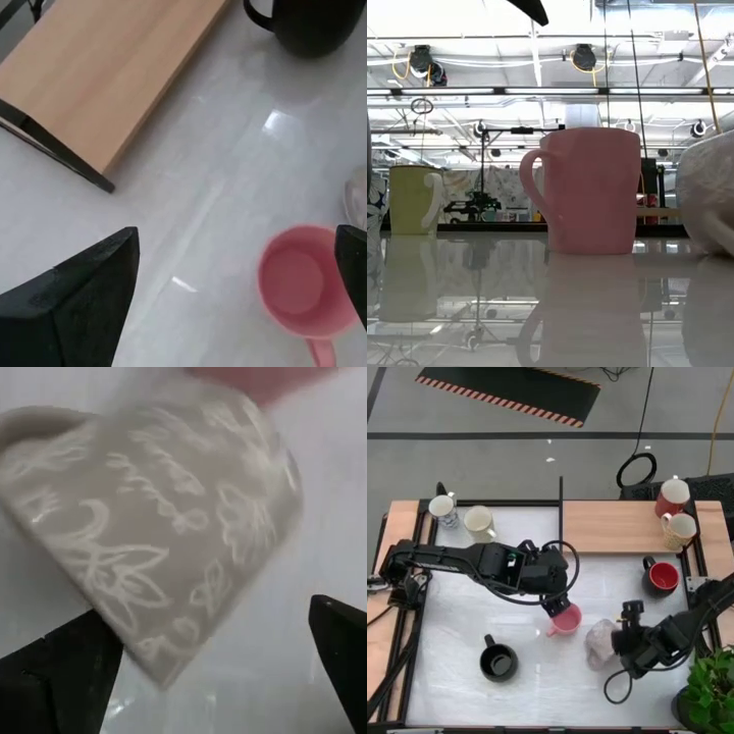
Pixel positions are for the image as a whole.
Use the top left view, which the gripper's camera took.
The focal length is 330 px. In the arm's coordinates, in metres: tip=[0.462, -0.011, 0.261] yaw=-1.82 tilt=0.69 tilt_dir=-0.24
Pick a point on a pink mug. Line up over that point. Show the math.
Pink mug: at (300, 282)
Going straight down, the gripper lands at: (222, 285)
Error right in the image: about 0.079 m
Error up in the image: about 0.002 m
Image right, in the arm's axes = (cos(yaw), sin(yaw)) = (cos(-1.82), sin(-1.82)) = (-0.247, -0.969)
Image up, in the arm's axes = (-sin(yaw), cos(yaw)) = (0.969, -0.247)
Move = error right * image right + error up * image up = 0.079 * (-0.247, -0.969) + 0.002 * (0.969, -0.247) = (-0.018, -0.077) m
Target = tip + move = (0.462, -0.011) + (-0.018, -0.077) = (0.444, -0.088) m
Distance to move = sqrt((-0.018)^2 + (-0.077)^2) = 0.079 m
Lined up already (within 0.02 m)? 0.079 >= 0.02, so no
